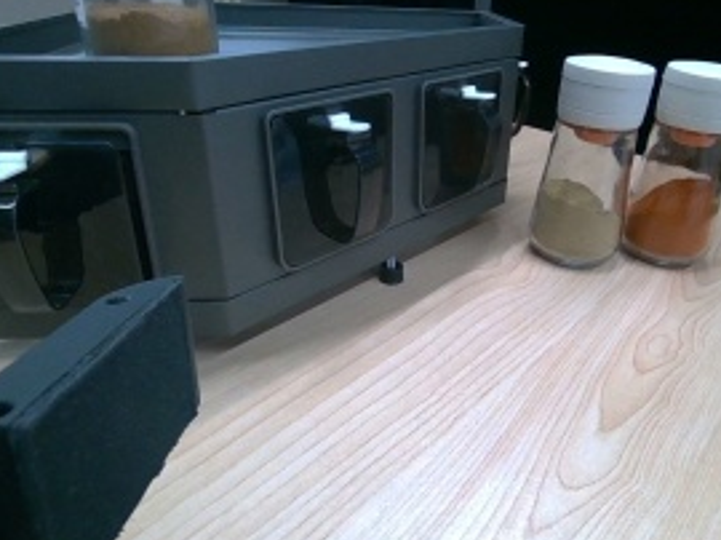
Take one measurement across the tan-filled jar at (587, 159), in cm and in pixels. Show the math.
Real size ≈ 6.1 cm
Edge pixels: (547, 151), (631, 169)
Apparent size = √((631 - 547)² + (169 - 151)²) = 86 px
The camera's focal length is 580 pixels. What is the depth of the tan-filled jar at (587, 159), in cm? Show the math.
Distance from the camera = focal length × real size / apparent size = 580 × 6.1 / 86 = 41.1 cm
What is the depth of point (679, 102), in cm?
41.0
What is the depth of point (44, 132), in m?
0.25
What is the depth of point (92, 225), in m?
0.27
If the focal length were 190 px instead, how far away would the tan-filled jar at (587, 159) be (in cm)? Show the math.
Distance from the camera = focal length × real size / apparent size = 190 × 6.1 / 86 = 13.5 cm
